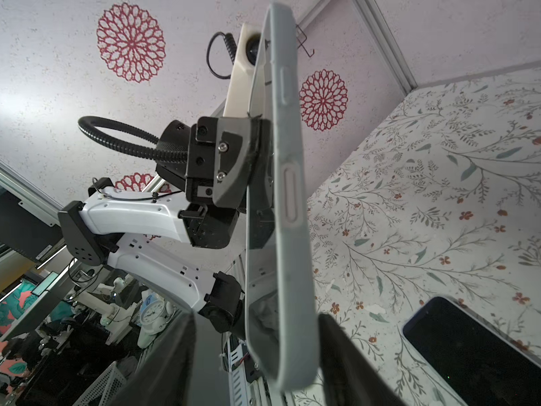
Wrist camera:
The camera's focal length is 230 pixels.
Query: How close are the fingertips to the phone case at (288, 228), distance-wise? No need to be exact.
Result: approx. 53mm
